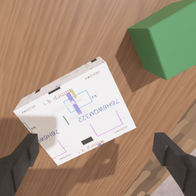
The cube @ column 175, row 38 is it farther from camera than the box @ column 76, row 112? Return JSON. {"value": false}
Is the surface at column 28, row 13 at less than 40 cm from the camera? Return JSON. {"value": true}
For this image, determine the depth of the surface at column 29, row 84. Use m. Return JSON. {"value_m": 0.175}
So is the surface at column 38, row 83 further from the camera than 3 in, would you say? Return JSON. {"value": true}
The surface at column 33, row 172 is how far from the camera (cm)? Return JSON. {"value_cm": 22.4}
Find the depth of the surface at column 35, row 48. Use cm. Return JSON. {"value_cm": 16.2}
